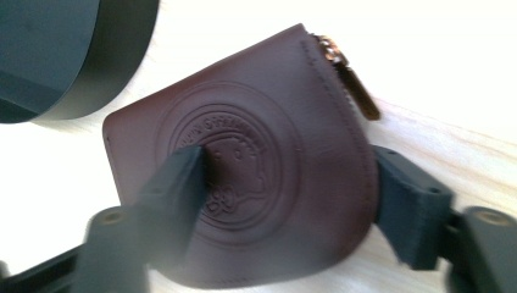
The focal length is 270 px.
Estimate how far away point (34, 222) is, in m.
0.18
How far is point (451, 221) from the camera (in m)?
0.07
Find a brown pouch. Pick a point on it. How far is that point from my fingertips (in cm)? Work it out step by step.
Where the fingertips would meet: at (279, 161), depth: about 11.2 cm
Brown pouch: at (261, 108), depth: about 9.2 cm
Ahead = object depth - fingertip depth = 9.2 - 11.2 = -2.0 cm
Right of the fingertips: about -0.8 cm
Down from the fingertips: about -2.0 cm
Total distance = sqrt(ahead^2 + right^2 + down^2) = sqrt((-2.0)^2 + (-0.8)^2 + (-2.0)^2) = 2.9 cm
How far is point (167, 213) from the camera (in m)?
0.06
